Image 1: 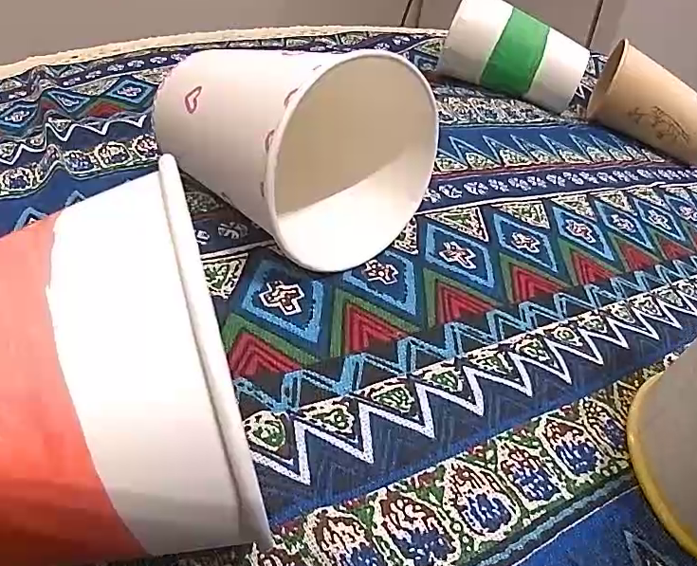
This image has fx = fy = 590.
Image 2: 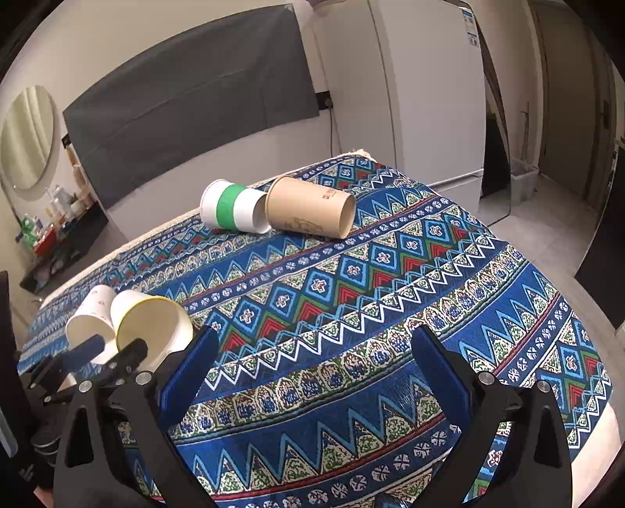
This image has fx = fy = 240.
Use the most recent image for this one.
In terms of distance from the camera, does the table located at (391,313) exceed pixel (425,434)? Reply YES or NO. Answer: YES
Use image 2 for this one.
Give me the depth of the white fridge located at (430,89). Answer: The white fridge located at (430,89) has a depth from the camera of 536 millimetres.
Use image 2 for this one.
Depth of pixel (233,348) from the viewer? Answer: From where the picture was taken, pixel (233,348) is about 192 millimetres away.
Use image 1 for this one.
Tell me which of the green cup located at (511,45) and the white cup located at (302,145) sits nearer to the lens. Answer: Checking the green cup located at (511,45) against the white cup located at (302,145), the one with less depth is the white cup.
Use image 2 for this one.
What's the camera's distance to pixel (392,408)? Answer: Relative to the camera, pixel (392,408) sits at a depth of 131 millimetres.
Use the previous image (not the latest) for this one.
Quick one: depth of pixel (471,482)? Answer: Relative to the camera, pixel (471,482) sits at a depth of 141 millimetres.
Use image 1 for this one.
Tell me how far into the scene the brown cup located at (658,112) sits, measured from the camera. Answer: Seen from the camera, the brown cup located at (658,112) lies at a depth of 351 millimetres.
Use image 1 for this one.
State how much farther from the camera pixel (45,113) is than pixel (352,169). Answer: Relative to pixel (352,169), pixel (45,113) is further back by 64 millimetres.
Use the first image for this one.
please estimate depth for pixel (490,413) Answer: By my estimate, pixel (490,413) is 158 millimetres from the camera.
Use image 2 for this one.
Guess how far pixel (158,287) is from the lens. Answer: Pixel (158,287) is at a depth of 278 millimetres.
